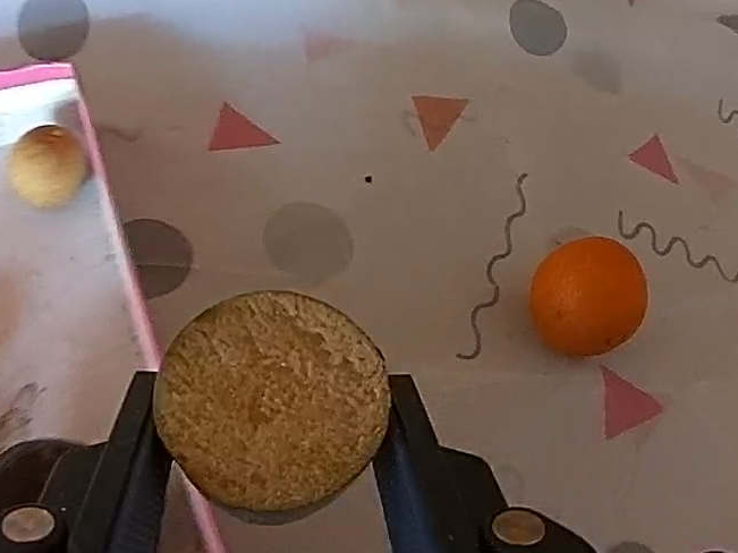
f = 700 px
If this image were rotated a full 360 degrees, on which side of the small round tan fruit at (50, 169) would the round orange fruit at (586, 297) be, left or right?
right
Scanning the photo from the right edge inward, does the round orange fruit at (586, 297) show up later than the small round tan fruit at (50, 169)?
no
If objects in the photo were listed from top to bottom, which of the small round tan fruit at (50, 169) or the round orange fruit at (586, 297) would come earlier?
the small round tan fruit
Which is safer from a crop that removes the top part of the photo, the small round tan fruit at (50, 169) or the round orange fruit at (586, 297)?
the round orange fruit
